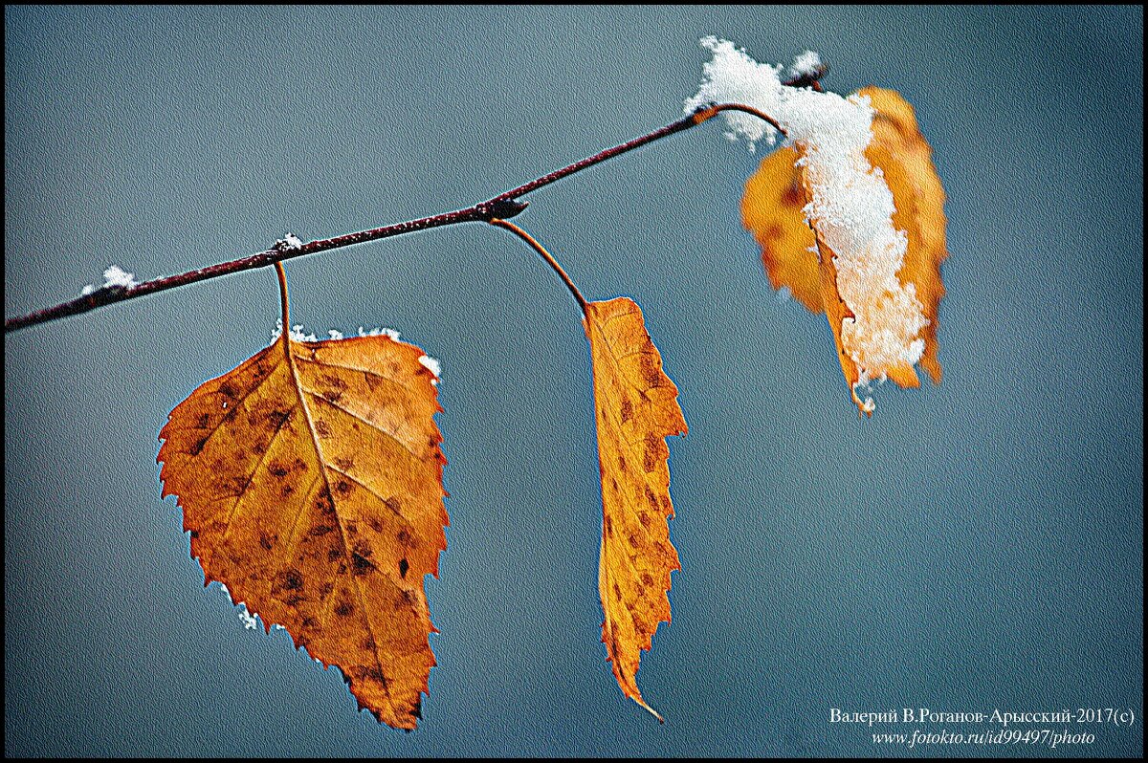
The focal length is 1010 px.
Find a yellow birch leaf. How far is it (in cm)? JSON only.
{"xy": [632, 483], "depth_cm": 11.0}
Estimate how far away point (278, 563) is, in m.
0.11
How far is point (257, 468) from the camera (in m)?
0.11
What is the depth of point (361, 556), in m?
0.11
